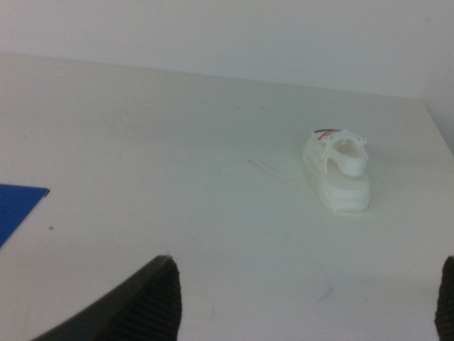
<question>Lateral shift needed to align the end effector with the shoe at (334, 156)? (in m) Roughly is fine.</question>
<answer>0.03 right</answer>
<question>How far in front of the tool tip does the shoe at (334, 156) sit along the gripper's pointing direction, ignoring sideways offset? (in m) Roughly is fine. Digits only.</question>
<answer>0.27</answer>
